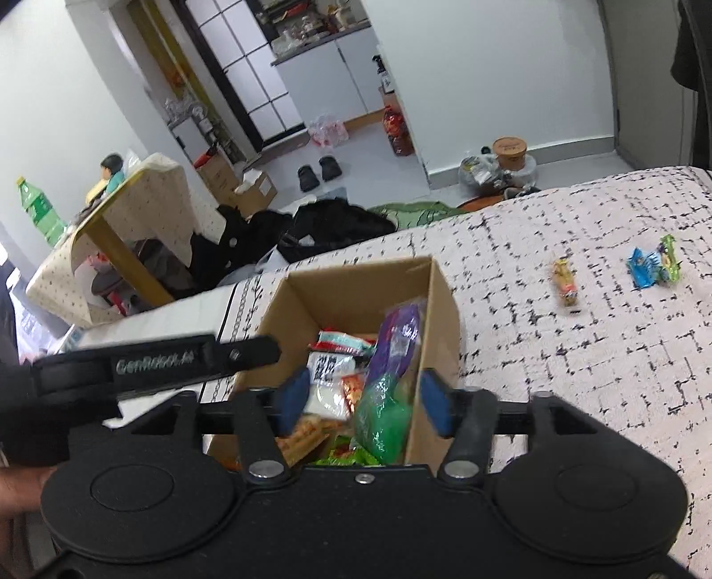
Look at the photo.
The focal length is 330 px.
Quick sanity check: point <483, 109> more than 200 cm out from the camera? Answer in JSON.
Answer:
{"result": false}
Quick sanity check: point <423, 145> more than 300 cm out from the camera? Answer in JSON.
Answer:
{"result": false}
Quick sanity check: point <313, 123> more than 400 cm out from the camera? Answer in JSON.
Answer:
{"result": false}
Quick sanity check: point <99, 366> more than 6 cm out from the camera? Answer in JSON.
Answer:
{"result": true}
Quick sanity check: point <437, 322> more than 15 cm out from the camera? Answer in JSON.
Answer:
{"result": true}
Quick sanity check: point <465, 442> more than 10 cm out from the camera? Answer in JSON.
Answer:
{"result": false}
